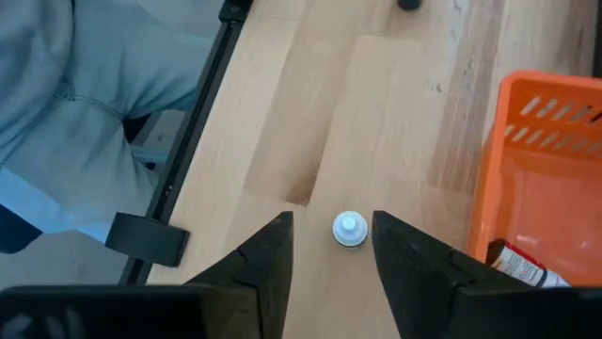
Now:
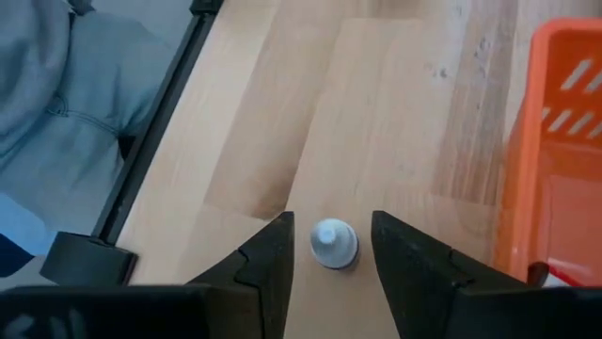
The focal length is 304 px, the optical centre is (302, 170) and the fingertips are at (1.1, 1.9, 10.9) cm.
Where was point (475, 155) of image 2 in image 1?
[460, 155]
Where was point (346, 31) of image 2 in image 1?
[359, 47]
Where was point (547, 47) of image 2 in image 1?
[510, 89]
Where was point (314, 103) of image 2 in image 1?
[333, 108]
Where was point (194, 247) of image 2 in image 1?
[236, 226]
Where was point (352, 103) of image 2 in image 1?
[364, 110]
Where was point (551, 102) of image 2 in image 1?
[513, 122]
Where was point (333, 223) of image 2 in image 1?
[348, 211]
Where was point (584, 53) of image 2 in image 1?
[536, 93]
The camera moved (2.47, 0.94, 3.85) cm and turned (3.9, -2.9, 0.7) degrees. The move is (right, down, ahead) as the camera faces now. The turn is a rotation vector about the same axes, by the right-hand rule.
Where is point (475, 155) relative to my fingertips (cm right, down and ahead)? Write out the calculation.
Same point in image 1: (460, 155)
Lens distortion: small
With the camera's turn undone = (460, 155) rotated by (-3.9, 2.9, -0.7) degrees = (480, 174)
Disparity in y = 174 - 155 = 19 px
Pixels from centre = 174 - 170 = 4 px
Depth = (focal length * move down - pixels from centre * move ahead) / disparity = (304 * 0.94 - 4 * 3.85) / 19 = (285.76 - 15.4) / 19 = 270.36 / 19 = 14.2 cm
Right of the camera = (x - centre x) * depth / focal length = (475 - 302) * 14.2 / 304 = 8.1 cm
Down from the camera = (y - centre y) * depth / focal length = (155 - 170) * 14.2 / 304 = -0.7 cm
Offset = (right, down, depth) - fingertips = (8.1, -0.7, 14.2) - (1.1, 1.9, 10.9) = (7.0, -2.6, 3.3) cm
If I closed now, would that point be between the fingertips? no
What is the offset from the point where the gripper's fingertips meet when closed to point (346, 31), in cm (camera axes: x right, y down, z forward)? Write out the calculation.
Same point in image 1: (359, 47)
Lens distortion: small
With the camera's turn undone = (359, 47) rotated by (-3.9, 2.9, -0.7) degrees = (372, 69)
Disparity in y = 69 - 31 = 38 px
Pixels from centre = 69 - 170 = -101 px
Depth = (focal length * move down - pixels from centre * move ahead) / disparity = (304 * 0.94 - (-101) * 3.85) / 38 = (285.76 - (-388.85)) / 38 = 674.61 / 38 = 17.8 cm
Right of the camera = (x - centre x) * depth / focal length = (346 - 302) * 17.8 / 304 = 2.6 cm
Down from the camera = (y - centre y) * depth / focal length = (31 - 170) * 17.8 / 304 = -8.1 cm
Offset = (right, down, depth) - fingertips = (2.6, -8.1, 17.8) - (1.1, 1.9, 10.9) = (1.5, -10.0, 6.9) cm
If I closed now, would that point be between the fingertips? no
